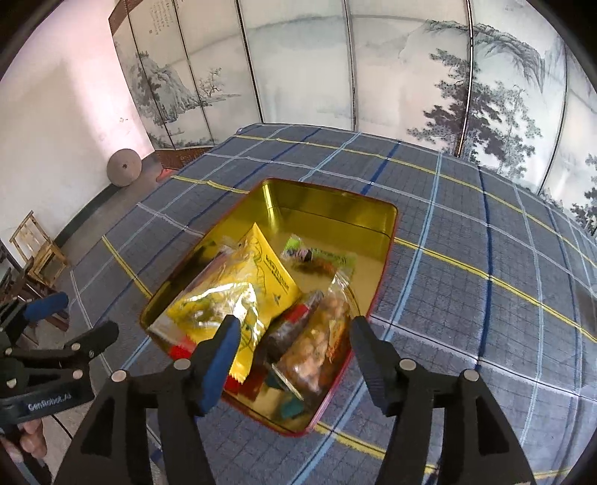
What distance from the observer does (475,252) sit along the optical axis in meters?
0.231

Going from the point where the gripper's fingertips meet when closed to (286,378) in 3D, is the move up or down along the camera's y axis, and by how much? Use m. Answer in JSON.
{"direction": "down", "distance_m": 0.033}

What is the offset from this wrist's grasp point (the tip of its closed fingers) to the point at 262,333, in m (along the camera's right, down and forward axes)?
(-0.023, 0.015, 0.020)

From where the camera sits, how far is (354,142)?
46.3cm

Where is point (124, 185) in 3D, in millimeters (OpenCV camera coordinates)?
(-2062, -878, 2127)

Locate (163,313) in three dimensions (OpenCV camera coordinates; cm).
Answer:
(-12.2, 5.2, 18.7)

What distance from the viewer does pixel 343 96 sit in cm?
82.8

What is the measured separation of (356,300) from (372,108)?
95.7 cm

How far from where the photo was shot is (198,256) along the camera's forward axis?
0.748 feet

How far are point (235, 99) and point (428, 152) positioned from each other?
3.642 ft

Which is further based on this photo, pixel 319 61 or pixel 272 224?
pixel 319 61

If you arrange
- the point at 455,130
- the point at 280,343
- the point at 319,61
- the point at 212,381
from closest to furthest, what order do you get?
the point at 212,381 → the point at 280,343 → the point at 455,130 → the point at 319,61

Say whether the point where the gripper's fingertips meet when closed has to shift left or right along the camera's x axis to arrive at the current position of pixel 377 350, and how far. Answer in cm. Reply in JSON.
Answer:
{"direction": "right", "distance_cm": 3.1}

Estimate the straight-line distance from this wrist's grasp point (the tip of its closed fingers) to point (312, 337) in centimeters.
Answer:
2.2

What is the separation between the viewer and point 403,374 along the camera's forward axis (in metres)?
0.066

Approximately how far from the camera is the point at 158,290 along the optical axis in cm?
19.2

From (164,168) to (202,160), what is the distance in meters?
1.925

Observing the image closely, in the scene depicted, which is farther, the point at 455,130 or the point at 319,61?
the point at 319,61

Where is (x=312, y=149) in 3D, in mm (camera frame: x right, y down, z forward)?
(40, -235, 455)

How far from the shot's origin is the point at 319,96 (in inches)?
34.30

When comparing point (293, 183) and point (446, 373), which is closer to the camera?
point (446, 373)

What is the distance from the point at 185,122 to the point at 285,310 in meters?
1.769

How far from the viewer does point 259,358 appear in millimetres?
161

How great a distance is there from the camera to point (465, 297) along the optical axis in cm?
19.7

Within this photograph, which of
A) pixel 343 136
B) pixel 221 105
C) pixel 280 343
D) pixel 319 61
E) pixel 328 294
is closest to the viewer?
pixel 280 343

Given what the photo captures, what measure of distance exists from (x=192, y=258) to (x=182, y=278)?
0.023 meters
